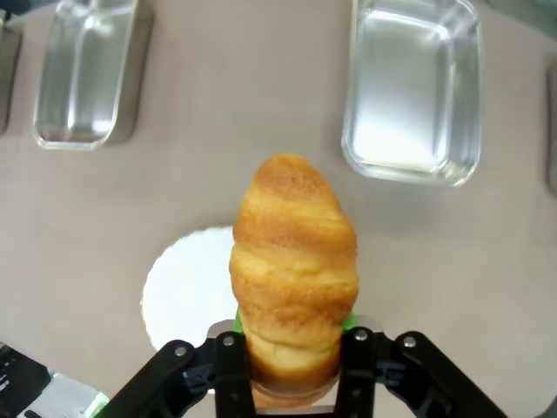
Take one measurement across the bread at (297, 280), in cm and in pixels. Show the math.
Actual size ~ 4.7 cm
Endpoints: (231, 282), (359, 279)
Apparent size = sqrt((359 - 231)**2 + (282 - 279)**2) = 128 px
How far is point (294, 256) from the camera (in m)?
0.10
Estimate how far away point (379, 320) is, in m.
0.33
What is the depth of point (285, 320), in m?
0.10
